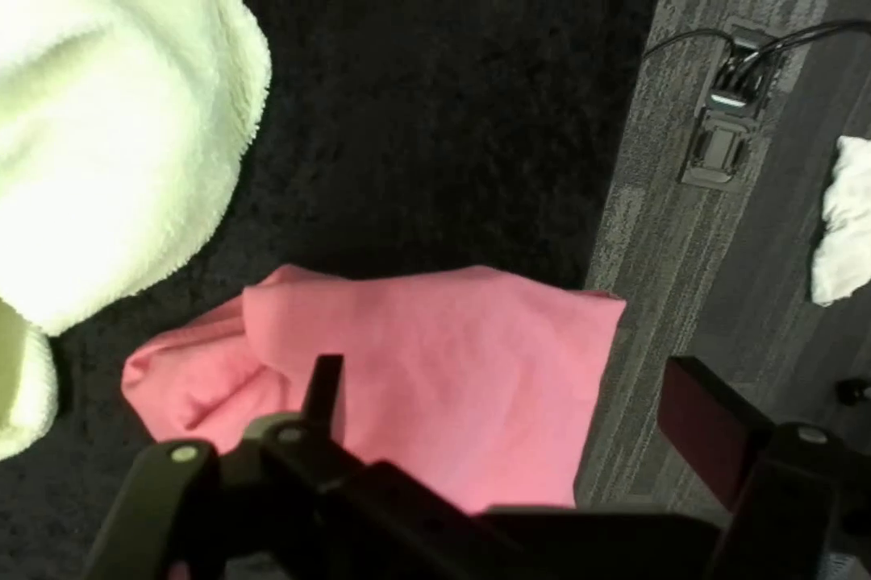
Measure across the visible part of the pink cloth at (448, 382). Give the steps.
Actual span ≈ 17.3 cm
Edge pixels: (190, 323), (591, 415)
Apparent span = √((591 - 190)² + (415 - 323)²) = 411 px
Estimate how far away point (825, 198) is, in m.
1.389
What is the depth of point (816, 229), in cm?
141.8
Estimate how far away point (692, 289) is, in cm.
141.2
